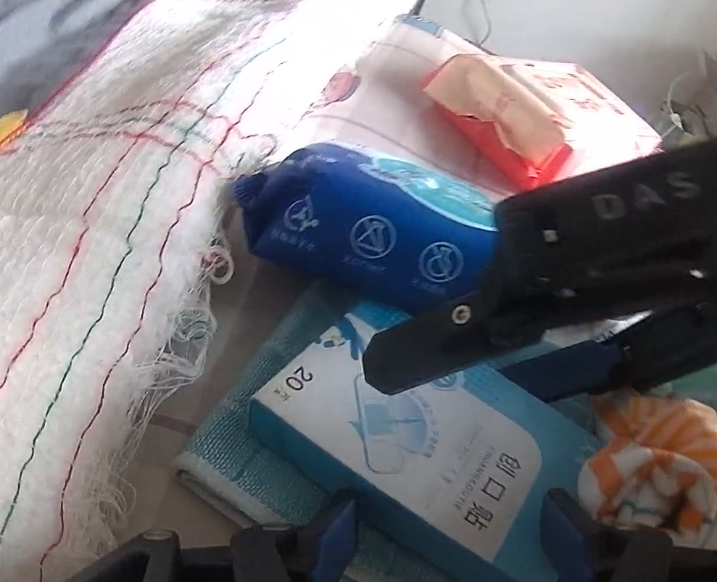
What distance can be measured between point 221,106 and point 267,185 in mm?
37

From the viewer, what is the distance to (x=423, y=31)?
1.587 feet

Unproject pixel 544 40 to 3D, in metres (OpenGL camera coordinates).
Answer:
(0.598, 0.895, -1.667)

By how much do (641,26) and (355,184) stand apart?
185.0 cm

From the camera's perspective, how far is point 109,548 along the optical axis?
12.0 centimetres

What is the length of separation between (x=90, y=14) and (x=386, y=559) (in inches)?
15.24

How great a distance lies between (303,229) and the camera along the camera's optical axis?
198mm

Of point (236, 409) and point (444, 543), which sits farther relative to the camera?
point (236, 409)

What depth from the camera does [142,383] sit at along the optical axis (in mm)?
152

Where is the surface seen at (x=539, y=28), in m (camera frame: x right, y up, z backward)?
(0.574, 0.928, -1.638)

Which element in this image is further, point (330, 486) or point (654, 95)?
point (654, 95)

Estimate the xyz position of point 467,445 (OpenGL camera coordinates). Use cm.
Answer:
(3.4, -4.9, -16.4)

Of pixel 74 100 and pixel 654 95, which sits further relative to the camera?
pixel 654 95

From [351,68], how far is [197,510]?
1.073 ft

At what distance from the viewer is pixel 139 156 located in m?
0.169

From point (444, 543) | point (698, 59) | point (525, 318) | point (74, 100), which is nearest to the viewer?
point (525, 318)

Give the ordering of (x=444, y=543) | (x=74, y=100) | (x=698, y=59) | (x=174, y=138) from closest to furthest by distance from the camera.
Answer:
(x=444, y=543), (x=174, y=138), (x=74, y=100), (x=698, y=59)

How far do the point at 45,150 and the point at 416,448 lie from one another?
17.3 centimetres

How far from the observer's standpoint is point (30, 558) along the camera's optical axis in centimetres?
9.6

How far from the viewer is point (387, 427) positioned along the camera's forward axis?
164 mm

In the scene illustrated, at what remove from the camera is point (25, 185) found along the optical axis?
158 mm

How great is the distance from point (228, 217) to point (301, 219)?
0.028m

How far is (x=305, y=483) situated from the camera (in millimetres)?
164
